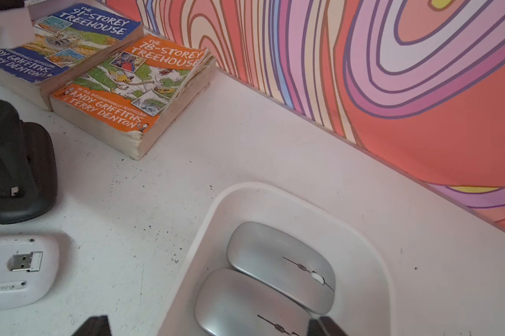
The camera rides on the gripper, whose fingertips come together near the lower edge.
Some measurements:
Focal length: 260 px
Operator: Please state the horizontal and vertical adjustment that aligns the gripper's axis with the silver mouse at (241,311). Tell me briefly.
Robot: Go 0.022 metres to the right and 0.105 metres down.
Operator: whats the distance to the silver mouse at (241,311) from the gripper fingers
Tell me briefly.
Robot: 0.142 metres from the fingertips.
